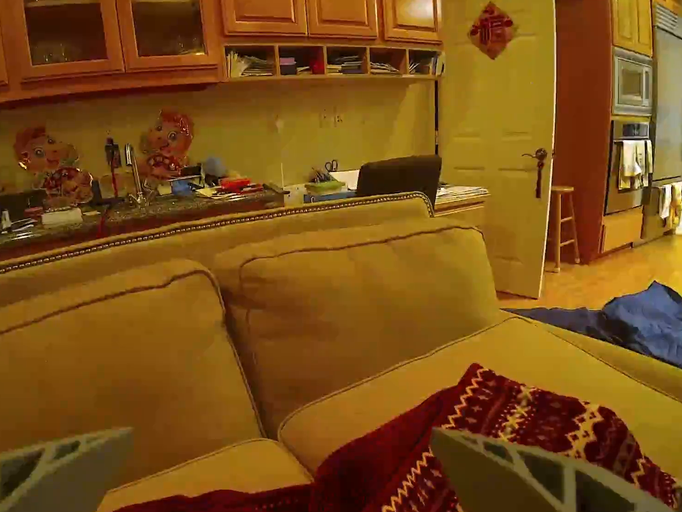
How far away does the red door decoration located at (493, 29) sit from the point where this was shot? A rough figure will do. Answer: The red door decoration located at (493, 29) appears at a camera distance of 239 cm.
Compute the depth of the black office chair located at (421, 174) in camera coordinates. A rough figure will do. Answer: The distance from the camera to the black office chair located at (421, 174) is 174 cm.
